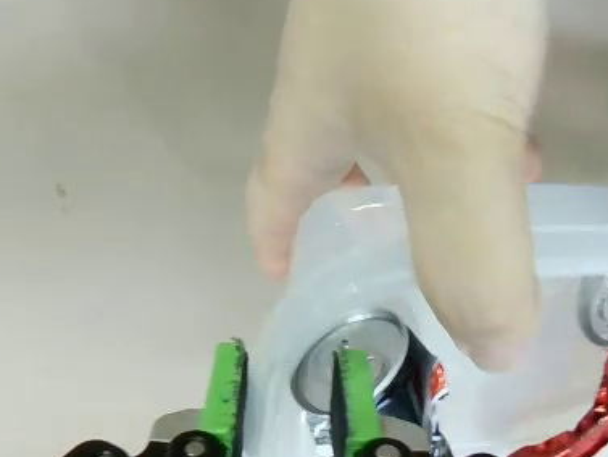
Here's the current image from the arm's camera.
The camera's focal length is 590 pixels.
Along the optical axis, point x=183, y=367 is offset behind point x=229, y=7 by 103 millimeters.
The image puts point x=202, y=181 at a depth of 347 millimeters.
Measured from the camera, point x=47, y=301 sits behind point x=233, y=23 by 60 millimeters.
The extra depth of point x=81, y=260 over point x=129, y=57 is 51 millimeters.
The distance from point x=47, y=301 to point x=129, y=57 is 175 millimeters.
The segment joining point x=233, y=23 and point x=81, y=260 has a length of 177 millimeters.
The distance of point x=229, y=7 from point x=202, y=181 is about 105 millimeters.
